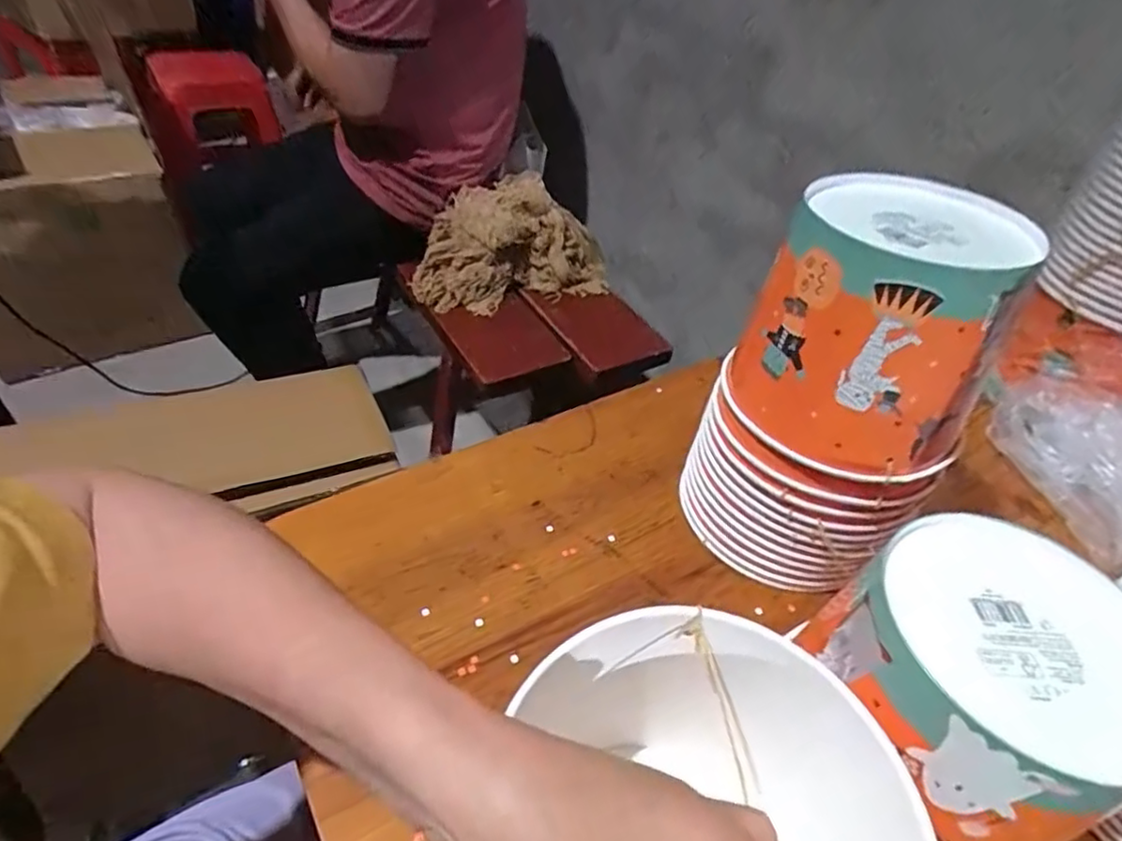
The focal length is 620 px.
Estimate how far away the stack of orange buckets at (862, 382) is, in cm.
42.7
